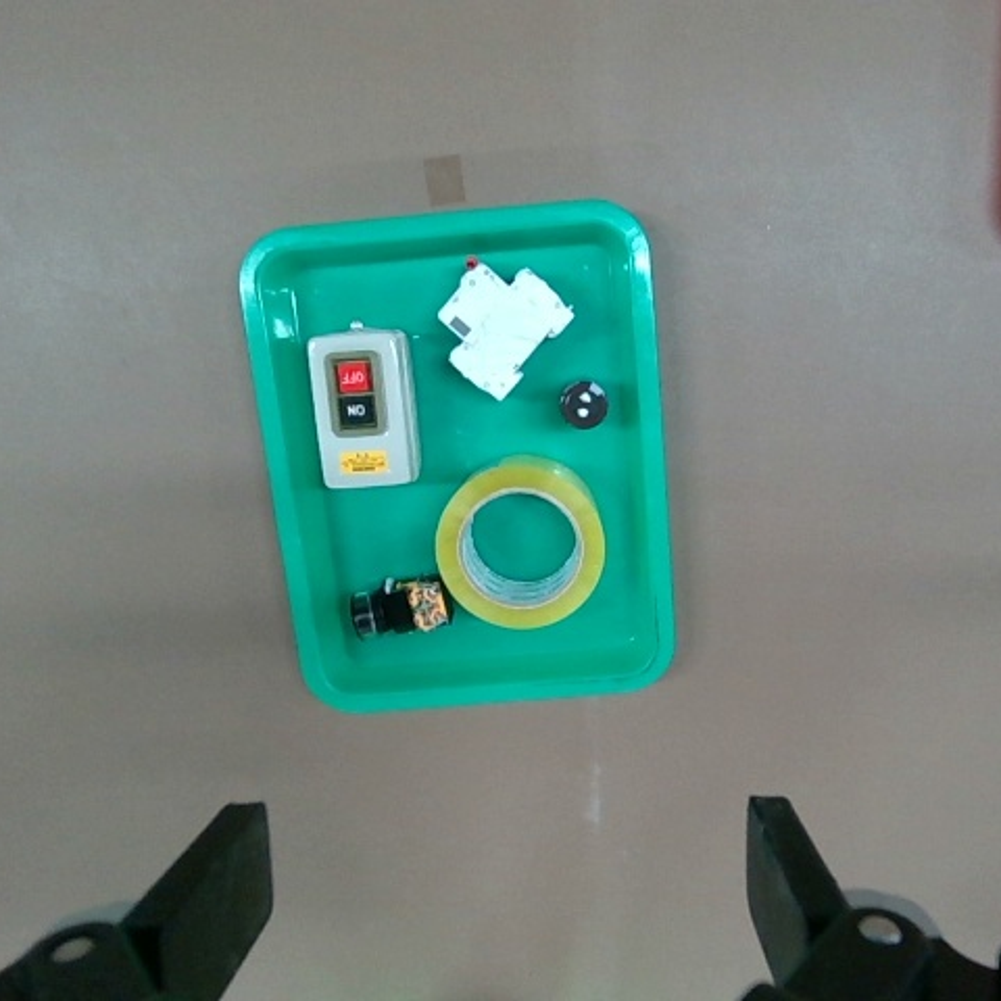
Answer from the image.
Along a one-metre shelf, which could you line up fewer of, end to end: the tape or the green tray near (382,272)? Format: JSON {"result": "the green tray"}
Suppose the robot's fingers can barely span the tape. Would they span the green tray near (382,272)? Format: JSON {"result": "no"}
